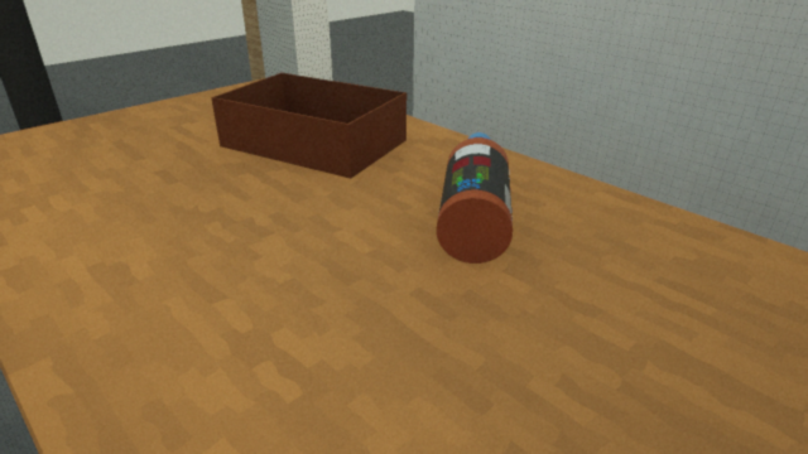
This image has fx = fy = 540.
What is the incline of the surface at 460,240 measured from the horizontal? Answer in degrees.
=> 90°
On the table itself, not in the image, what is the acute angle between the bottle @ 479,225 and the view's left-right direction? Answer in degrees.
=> 82°
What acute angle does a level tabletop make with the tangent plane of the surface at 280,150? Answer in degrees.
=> 90°
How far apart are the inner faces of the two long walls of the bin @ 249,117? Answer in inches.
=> 5.1 inches
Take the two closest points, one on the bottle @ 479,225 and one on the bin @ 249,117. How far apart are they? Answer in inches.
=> 4.1 inches
